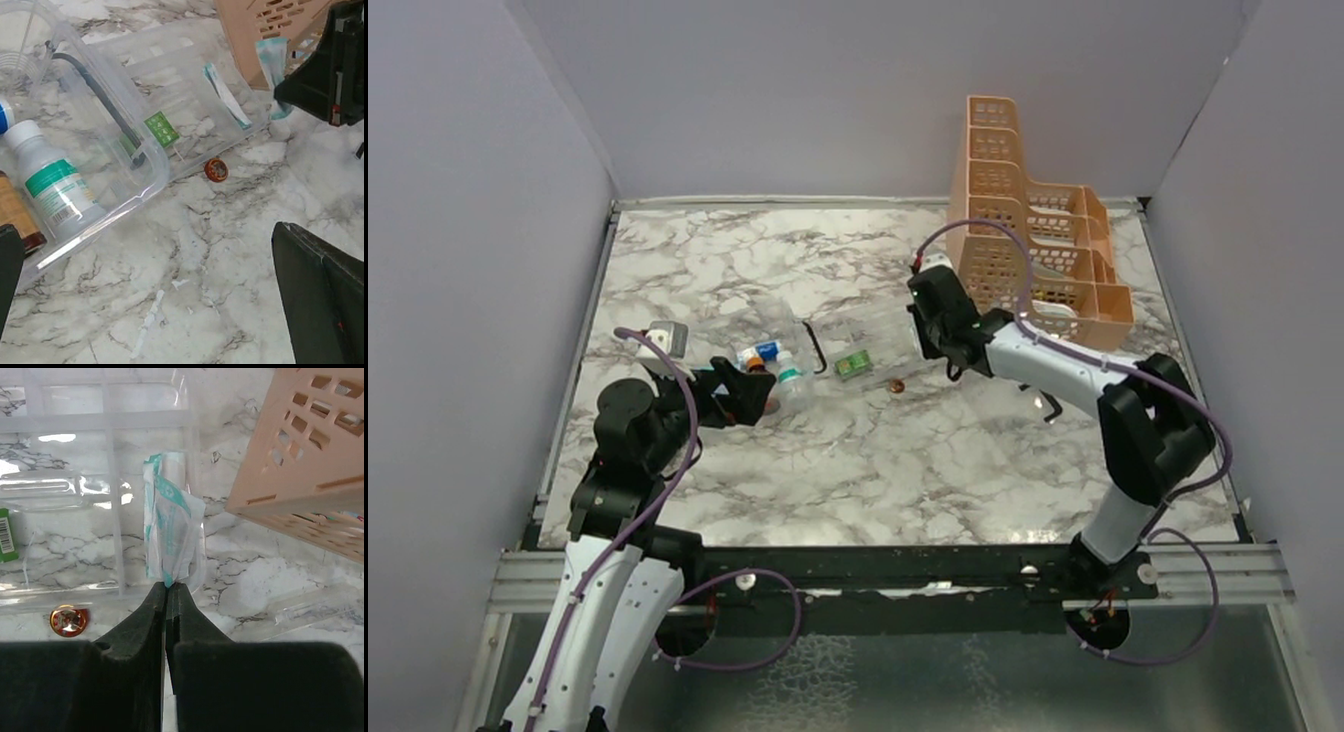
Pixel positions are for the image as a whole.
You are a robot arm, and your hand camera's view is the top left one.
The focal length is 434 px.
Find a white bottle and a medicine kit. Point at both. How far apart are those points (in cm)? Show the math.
White bottle: pixel (57, 184), depth ≈ 32.6 cm
Medicine kit: pixel (99, 94), depth ≈ 34.8 cm
Gap across the image ≈ 7.8 cm
Depth gap = 34.8 − 32.6 = 2.2 cm
Straight-line distance = √(gap across the image² + depth gap²) = √(7.8² + 2.2²) = 8.1 cm
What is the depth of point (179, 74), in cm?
49.9
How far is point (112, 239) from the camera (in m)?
0.378
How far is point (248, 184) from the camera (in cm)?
47.8
